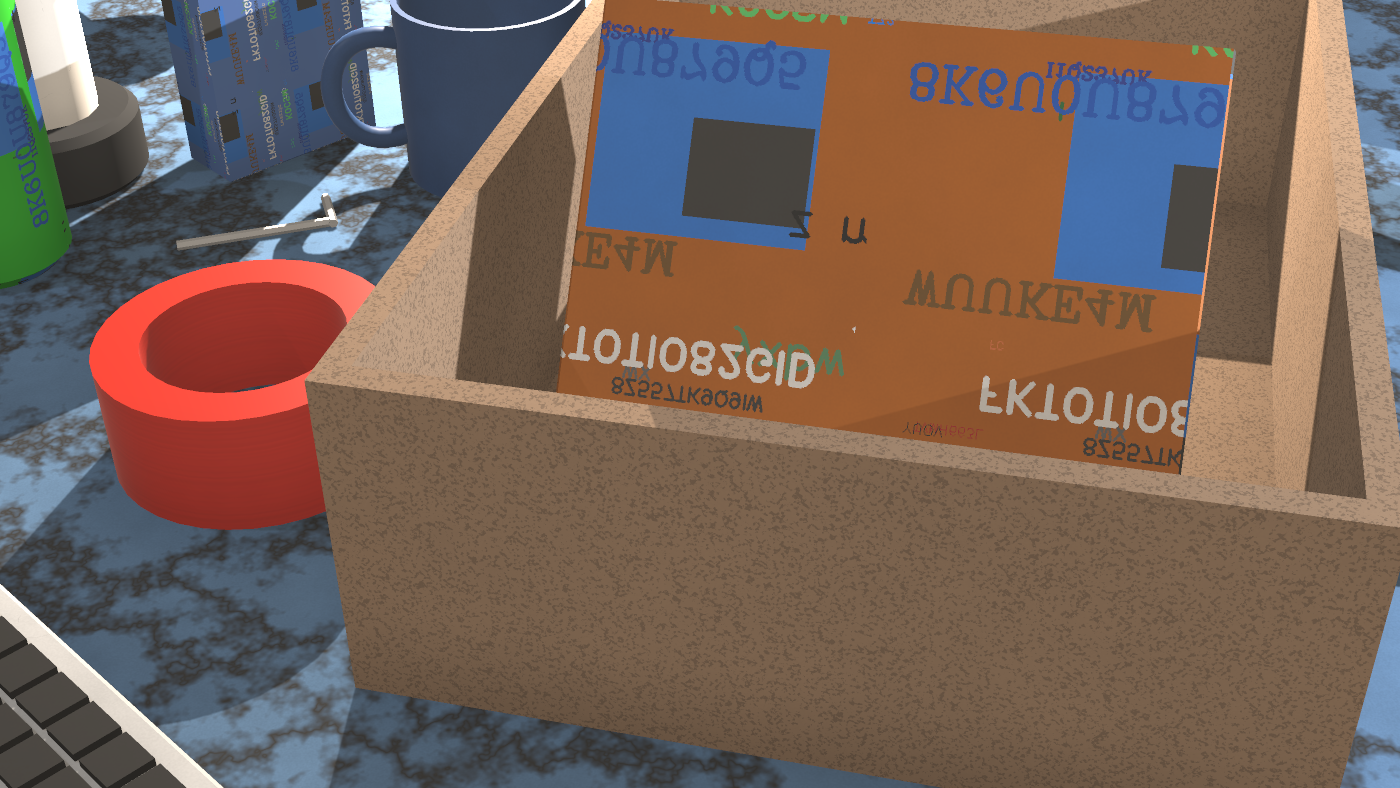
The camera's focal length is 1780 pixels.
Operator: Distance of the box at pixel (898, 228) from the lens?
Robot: 56.9 centimeters, roughly.
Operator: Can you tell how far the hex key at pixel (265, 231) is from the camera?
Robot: 81.8 centimeters.
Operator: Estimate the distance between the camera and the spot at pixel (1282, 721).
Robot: That's 49.2 centimeters.
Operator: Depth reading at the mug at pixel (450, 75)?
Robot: It's 80.8 centimeters away.
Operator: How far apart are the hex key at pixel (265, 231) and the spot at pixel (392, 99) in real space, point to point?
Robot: Around 15.0 centimeters, point to point.
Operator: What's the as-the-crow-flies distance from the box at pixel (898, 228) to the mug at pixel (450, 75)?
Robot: 31.1 centimeters or so.
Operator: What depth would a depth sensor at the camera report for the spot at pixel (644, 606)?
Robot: It's about 52.6 centimeters away.
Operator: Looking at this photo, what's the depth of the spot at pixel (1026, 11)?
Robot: Estimated at 80.3 centimeters.
